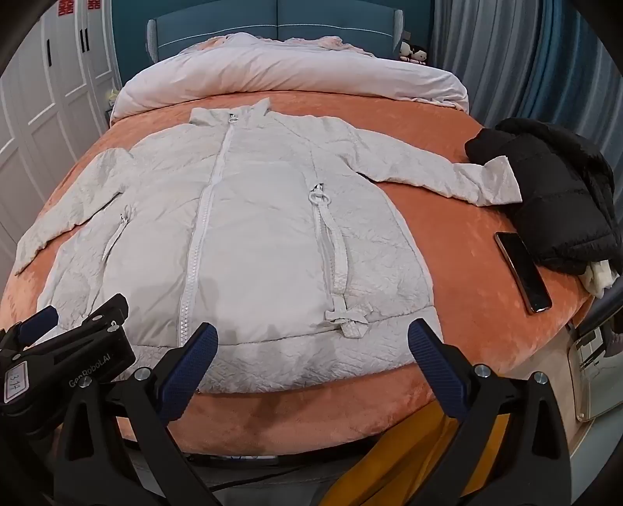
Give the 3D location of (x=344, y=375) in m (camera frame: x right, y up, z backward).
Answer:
(0.030, -0.108, -0.193)

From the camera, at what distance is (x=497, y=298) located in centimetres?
27.8

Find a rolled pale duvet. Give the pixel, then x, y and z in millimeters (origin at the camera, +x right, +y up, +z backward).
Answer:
(288,74), at (-87, 697, -732)

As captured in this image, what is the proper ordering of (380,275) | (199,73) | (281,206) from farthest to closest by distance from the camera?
(199,73) → (281,206) → (380,275)

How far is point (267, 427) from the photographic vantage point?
0.590 feet

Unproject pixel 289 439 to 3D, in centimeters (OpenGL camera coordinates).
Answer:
(-2.0, -17.4, -17.4)

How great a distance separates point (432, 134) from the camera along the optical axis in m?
0.600

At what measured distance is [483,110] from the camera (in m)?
1.099

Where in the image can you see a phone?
(524, 271)

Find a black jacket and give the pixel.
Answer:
[557, 195]

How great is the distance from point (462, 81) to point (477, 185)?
1.554 m

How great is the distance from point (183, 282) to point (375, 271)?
0.213 meters

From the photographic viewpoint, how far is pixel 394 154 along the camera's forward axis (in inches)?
18.06

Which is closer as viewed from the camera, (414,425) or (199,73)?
(414,425)

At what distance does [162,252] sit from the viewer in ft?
0.831

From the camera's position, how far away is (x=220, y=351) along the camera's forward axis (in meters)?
0.195

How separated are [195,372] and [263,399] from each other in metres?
0.146

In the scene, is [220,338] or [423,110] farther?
[423,110]

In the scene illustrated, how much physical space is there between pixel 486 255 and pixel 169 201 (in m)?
0.521

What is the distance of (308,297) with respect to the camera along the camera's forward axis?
22.8 cm
